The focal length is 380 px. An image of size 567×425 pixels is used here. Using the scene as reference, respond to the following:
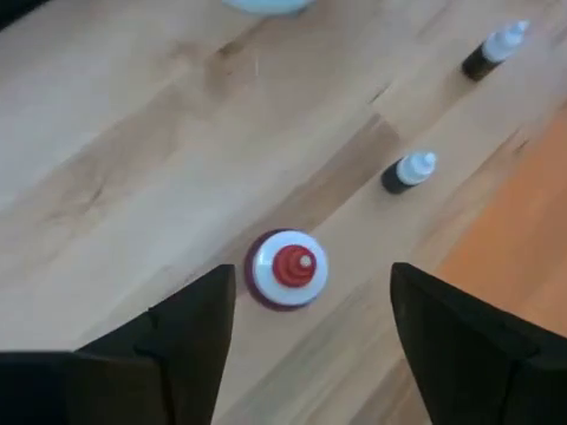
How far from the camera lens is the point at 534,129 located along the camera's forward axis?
0.28 m

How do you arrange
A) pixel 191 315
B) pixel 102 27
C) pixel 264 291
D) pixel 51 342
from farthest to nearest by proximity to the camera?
pixel 102 27 → pixel 51 342 → pixel 264 291 → pixel 191 315

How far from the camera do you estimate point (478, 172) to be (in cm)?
26.4

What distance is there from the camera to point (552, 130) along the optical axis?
27.7 cm

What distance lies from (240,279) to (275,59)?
149 millimetres

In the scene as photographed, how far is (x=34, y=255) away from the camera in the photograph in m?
0.22

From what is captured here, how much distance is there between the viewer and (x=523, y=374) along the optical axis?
0.06 m

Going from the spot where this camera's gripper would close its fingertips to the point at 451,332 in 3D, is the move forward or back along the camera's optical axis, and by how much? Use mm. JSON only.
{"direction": "back", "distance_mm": 35}

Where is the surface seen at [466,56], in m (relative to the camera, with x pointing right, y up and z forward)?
(0.134, 0.115, 0.280)

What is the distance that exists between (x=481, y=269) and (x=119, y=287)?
0.23 metres

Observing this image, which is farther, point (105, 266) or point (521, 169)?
point (521, 169)

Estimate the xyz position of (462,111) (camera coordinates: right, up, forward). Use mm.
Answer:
(127, 71, 271)

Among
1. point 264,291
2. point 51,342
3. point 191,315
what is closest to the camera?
point 191,315

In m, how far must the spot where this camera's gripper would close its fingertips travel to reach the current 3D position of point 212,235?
0.14

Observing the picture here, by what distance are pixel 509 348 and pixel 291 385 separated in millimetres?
183

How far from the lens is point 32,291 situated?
0.21m

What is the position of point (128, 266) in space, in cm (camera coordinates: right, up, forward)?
(-9.1, -3.2, 22.3)

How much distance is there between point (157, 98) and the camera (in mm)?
245

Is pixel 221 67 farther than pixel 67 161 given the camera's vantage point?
Yes

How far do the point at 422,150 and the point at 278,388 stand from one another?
17.9 cm

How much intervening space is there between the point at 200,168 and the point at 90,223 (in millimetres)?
73

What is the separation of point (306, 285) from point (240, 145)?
5.31 inches

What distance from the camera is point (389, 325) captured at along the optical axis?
23.6cm

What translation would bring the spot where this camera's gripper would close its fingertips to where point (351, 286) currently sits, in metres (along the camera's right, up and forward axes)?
(0.033, -0.026, 0.128)

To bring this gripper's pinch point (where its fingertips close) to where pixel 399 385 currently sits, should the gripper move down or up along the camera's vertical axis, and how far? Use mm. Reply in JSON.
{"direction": "down", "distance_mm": 84}

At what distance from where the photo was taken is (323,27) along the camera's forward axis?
0.886 feet

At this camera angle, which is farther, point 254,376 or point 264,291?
point 254,376
